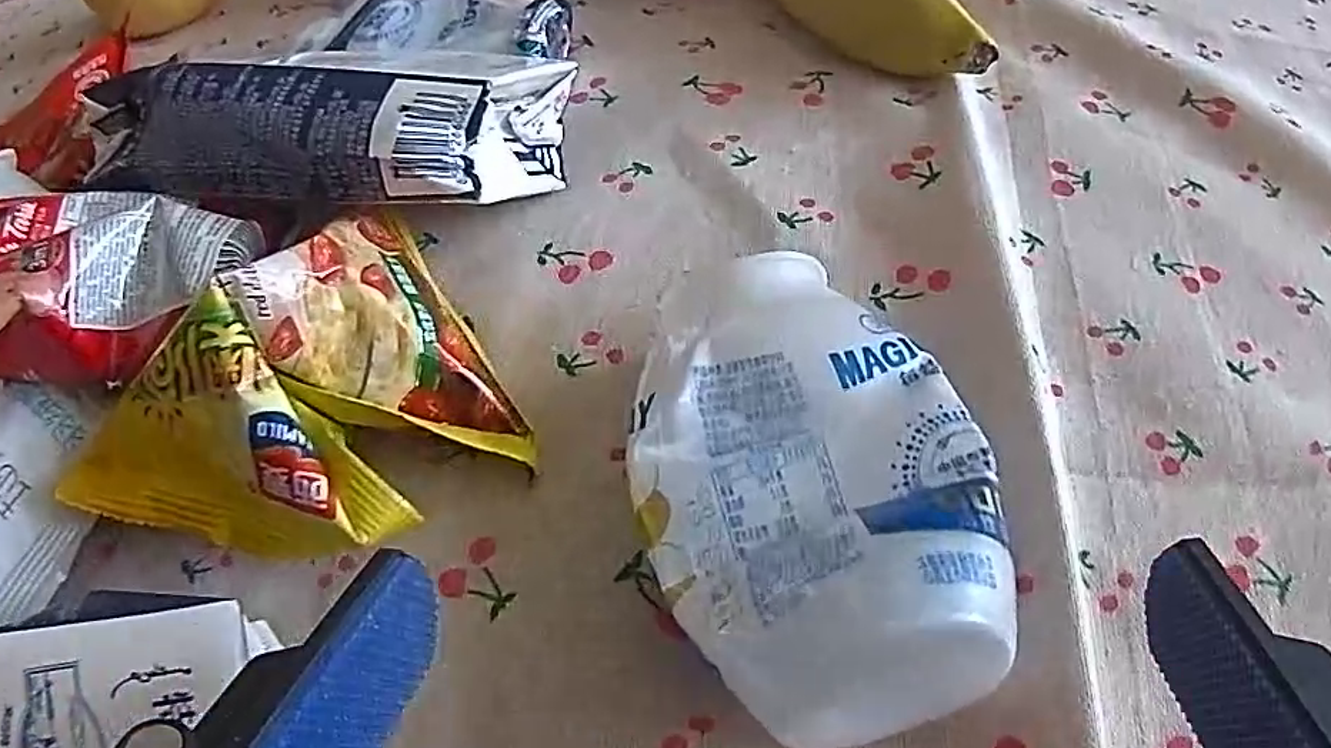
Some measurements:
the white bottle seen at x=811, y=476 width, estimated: 2 in
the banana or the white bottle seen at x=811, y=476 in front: The white bottle
